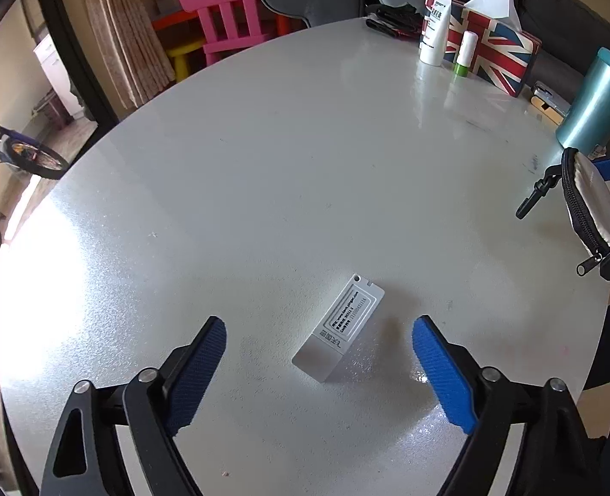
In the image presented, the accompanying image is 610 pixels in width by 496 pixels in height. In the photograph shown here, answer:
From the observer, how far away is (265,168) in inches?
7.26

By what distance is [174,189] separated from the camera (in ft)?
0.608

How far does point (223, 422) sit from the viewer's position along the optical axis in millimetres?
112

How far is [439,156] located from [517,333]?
0.144 meters

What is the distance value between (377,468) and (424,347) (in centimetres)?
7.2

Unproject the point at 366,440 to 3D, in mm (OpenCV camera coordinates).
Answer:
(29, 97, 103)

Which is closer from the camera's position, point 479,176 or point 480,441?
point 480,441

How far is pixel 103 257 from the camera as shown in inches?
6.51

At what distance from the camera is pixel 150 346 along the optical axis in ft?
0.438

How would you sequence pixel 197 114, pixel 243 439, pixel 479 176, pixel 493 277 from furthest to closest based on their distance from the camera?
pixel 197 114 > pixel 479 176 > pixel 493 277 > pixel 243 439

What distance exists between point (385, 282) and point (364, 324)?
1.17 inches

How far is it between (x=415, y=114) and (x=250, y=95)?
0.541 feet

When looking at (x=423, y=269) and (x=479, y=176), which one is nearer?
(x=423, y=269)

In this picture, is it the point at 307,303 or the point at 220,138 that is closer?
the point at 307,303

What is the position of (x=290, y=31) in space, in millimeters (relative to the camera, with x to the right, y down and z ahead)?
(-67, -807, 732)

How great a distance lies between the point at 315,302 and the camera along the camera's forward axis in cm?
13.9

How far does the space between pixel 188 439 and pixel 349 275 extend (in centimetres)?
13.5

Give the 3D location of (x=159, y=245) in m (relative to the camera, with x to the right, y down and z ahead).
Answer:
(-0.102, -0.002, 0.164)

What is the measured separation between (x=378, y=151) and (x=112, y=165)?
0.264 metres

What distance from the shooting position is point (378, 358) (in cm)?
12.2

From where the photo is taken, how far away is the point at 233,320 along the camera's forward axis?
0.138m

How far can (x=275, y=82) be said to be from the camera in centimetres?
24.5

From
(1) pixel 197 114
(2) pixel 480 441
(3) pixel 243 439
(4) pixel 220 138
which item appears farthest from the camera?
(1) pixel 197 114
